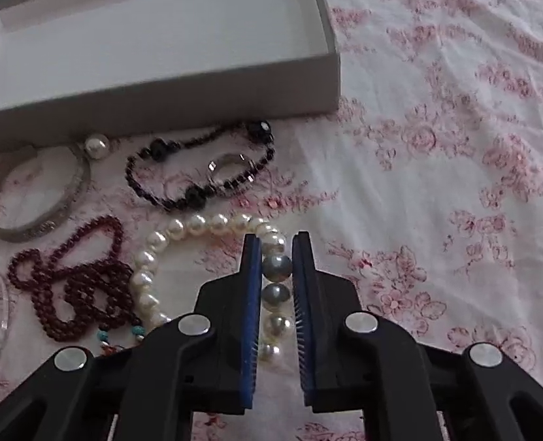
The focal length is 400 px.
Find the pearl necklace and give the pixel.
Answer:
[206,236]

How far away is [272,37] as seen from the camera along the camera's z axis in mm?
236

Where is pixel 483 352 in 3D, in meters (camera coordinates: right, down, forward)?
(0.039, 0.027, 0.067)

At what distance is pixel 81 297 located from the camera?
153mm

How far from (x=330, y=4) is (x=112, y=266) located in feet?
0.752

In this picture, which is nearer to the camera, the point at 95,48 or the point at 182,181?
the point at 182,181

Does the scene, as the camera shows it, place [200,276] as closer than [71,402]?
No

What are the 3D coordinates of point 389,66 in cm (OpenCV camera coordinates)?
(6.8, -8.6, 21.1)

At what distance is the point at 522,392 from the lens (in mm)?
56

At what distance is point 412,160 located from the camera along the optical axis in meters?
0.172

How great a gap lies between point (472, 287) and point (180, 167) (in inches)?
5.44

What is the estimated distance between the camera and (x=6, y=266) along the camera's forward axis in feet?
0.544

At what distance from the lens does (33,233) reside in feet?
0.565

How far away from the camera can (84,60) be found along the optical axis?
255 millimetres

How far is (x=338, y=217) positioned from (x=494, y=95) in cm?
11.7

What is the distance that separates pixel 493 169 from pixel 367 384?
0.135 m

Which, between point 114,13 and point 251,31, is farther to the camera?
point 114,13

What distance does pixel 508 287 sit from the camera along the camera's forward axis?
13.3 centimetres
